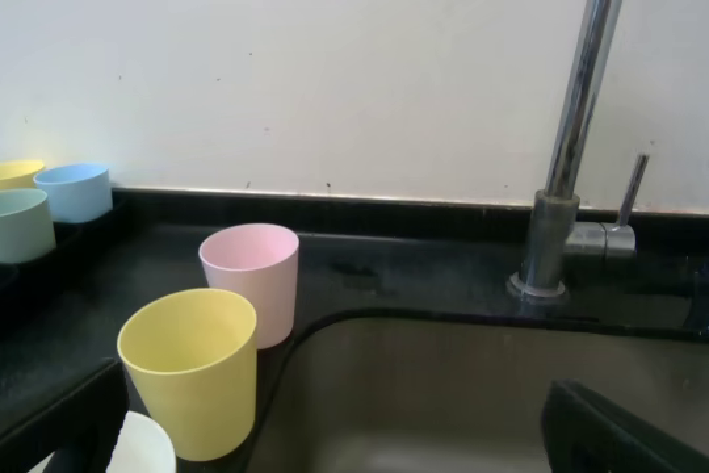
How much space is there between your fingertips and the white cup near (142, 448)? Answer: 11.8 centimeters
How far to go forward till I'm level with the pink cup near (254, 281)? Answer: 18.7 centimeters
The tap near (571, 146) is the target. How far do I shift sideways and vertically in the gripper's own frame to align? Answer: Right: 19.7 centimeters, down: 2.6 centimeters
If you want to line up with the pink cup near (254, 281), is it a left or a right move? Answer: Left
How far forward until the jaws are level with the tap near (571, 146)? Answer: 29.3 centimeters
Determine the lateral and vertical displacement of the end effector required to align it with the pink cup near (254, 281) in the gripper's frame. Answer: Left: 6.1 centimeters, down: 9.6 centimeters
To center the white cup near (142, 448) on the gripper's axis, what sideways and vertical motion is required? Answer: Left: 7.8 centimeters, down: 7.8 centimeters
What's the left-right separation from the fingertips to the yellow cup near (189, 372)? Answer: Left: 7.4 centimeters
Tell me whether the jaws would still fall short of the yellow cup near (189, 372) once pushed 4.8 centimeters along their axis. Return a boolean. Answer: True
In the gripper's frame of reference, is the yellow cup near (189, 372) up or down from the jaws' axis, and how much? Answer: Down: 8.4 centimeters
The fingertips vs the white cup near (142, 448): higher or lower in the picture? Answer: Higher
